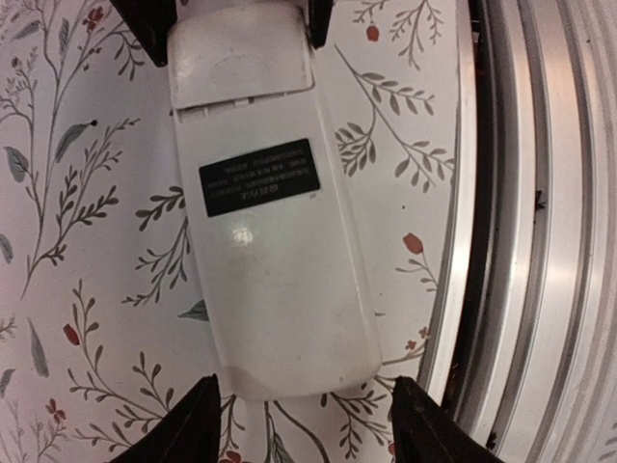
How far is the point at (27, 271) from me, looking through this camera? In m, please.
0.125m.

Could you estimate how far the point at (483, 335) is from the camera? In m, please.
0.117m.

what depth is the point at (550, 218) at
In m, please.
0.113m.

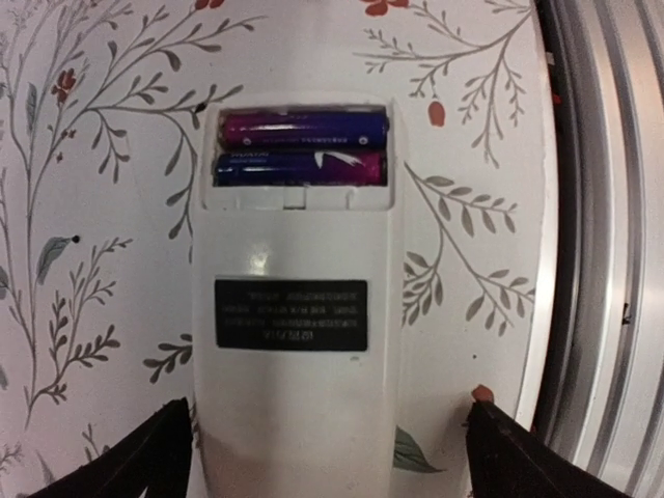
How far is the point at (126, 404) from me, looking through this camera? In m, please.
0.102m.

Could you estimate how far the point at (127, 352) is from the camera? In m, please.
0.102m.

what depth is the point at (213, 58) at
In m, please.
0.105m.

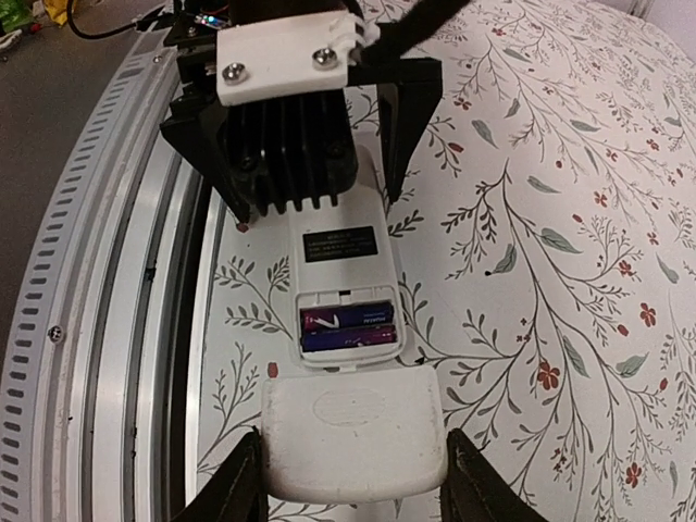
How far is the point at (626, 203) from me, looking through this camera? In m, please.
0.233m.

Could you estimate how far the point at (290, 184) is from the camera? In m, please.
0.096m.

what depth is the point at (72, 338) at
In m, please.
0.178m.

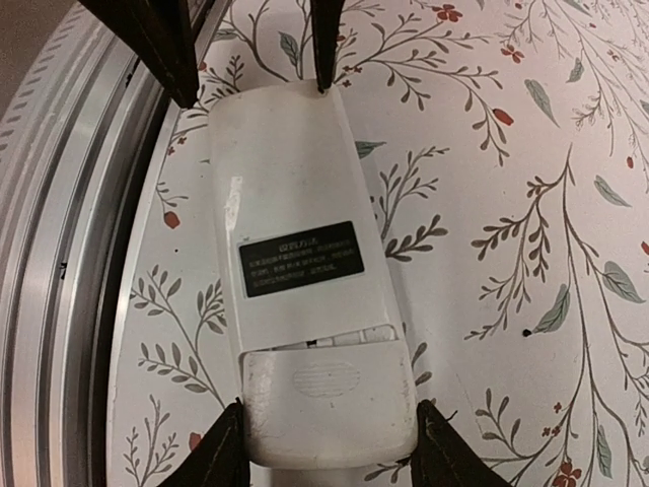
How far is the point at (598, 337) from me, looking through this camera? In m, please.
0.111m.

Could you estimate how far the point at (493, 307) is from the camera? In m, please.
0.117m.

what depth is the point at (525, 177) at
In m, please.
0.133m.

